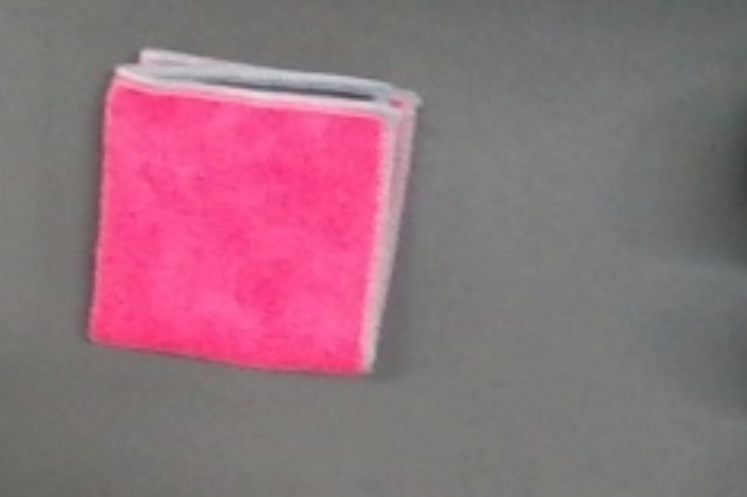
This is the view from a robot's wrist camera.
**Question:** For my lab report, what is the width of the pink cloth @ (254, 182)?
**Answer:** Approximately 12.2 centimeters

